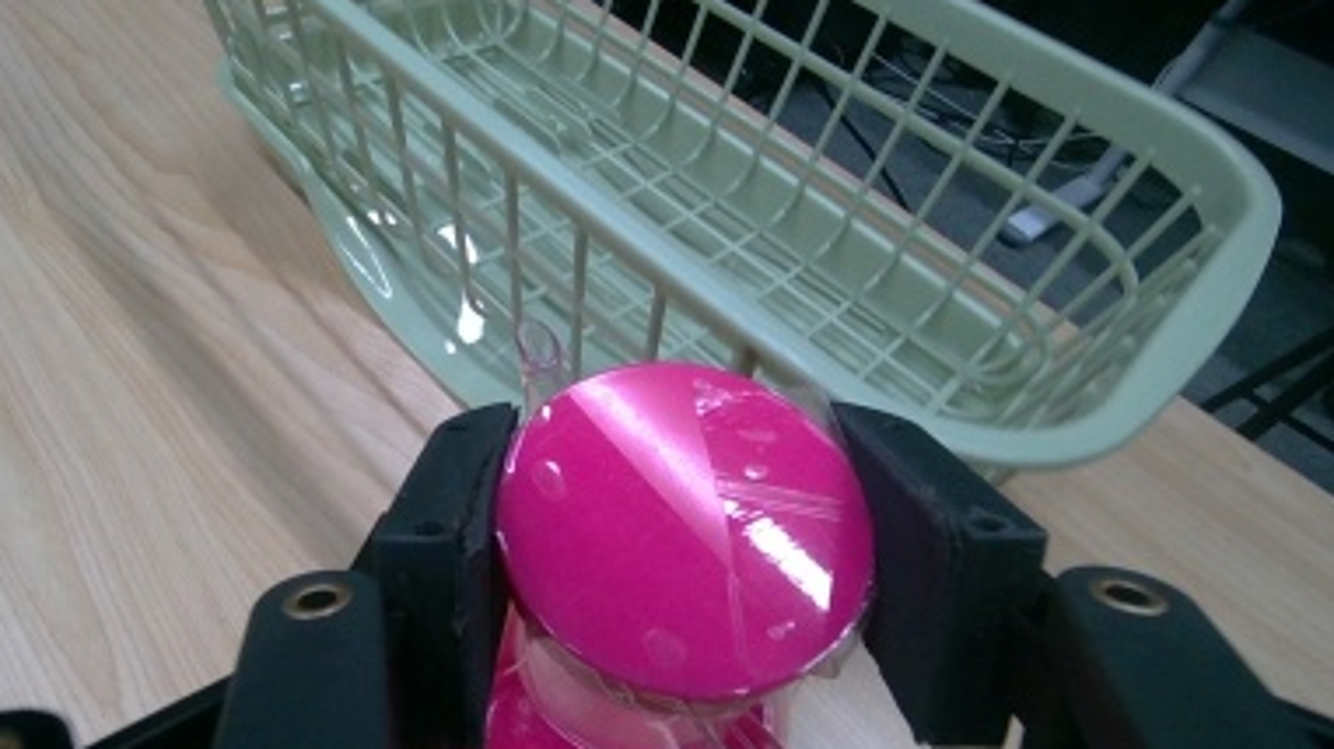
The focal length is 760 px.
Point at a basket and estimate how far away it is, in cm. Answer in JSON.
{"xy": [684, 173], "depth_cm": 41.2}
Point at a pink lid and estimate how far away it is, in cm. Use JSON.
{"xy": [684, 523], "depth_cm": 8.3}
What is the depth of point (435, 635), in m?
0.071
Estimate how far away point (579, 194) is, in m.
0.188
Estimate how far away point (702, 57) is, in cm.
181.2
